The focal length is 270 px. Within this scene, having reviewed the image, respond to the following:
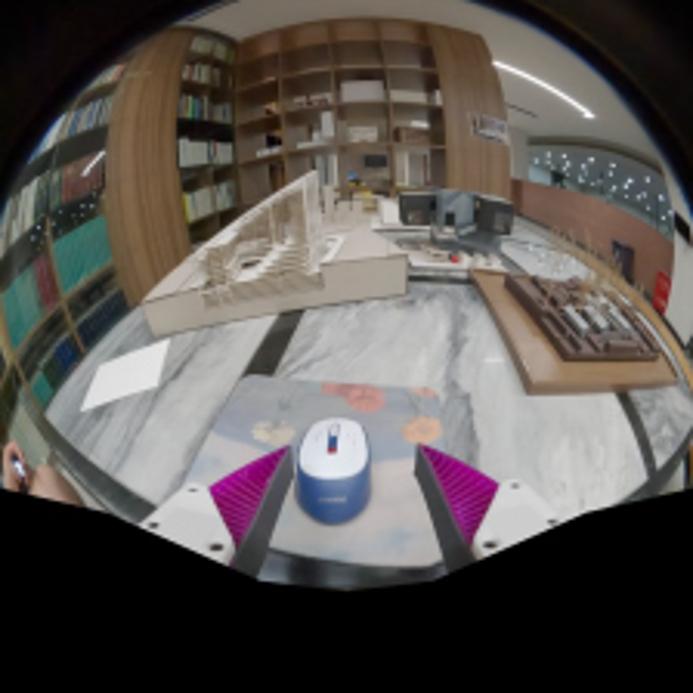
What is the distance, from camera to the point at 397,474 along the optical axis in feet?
0.754

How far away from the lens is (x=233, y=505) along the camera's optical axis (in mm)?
90

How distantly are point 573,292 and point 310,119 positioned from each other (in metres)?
3.417

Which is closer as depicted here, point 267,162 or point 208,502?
point 208,502

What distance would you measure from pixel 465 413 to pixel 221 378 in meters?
0.325

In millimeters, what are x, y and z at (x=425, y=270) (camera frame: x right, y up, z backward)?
(197, 189, -644)

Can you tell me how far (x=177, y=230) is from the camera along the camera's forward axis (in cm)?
154.3

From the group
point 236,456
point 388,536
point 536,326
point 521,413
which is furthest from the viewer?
point 536,326

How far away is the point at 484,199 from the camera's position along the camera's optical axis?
54.6cm

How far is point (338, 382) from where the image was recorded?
1.126 feet

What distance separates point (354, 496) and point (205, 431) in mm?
194

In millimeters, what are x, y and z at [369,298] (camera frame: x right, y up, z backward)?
(45, 93, -526)

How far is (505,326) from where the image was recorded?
39.3 centimetres

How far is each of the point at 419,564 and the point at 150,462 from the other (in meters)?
0.301

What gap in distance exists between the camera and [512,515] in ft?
0.227

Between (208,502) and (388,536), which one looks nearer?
(208,502)

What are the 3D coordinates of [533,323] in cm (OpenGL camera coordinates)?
(34.8, 4.2, -41.6)

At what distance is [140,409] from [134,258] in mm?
1443

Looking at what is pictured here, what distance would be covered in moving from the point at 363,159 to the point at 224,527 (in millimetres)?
8126

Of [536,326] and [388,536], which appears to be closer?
[388,536]

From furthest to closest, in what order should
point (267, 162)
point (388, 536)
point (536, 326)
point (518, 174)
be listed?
point (518, 174) → point (267, 162) → point (536, 326) → point (388, 536)

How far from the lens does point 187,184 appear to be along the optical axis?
6.433 ft

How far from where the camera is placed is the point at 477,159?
200.3 cm
